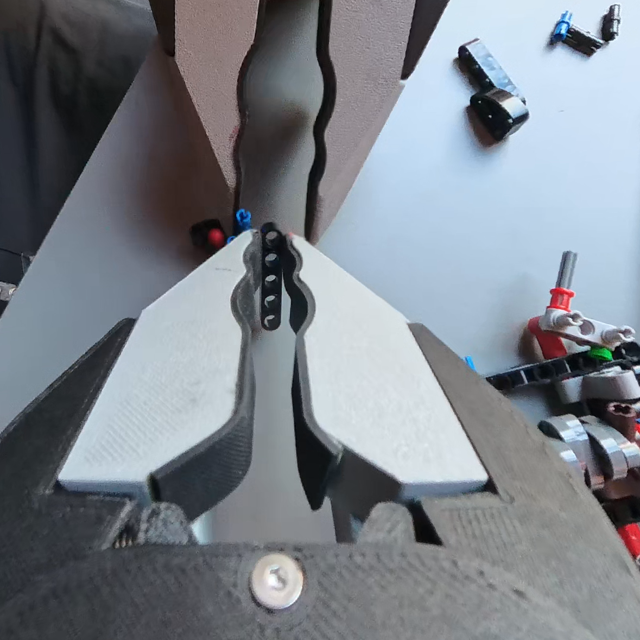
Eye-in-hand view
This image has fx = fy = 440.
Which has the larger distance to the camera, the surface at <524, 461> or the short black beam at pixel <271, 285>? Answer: the short black beam at pixel <271, 285>
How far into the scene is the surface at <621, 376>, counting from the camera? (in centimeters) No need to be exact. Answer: 15cm
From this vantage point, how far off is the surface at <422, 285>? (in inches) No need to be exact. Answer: 7in
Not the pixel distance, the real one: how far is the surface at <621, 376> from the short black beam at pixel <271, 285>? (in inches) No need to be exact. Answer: 5in
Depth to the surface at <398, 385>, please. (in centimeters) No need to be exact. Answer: 8cm
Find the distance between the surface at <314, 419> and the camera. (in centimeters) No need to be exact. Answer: 8cm
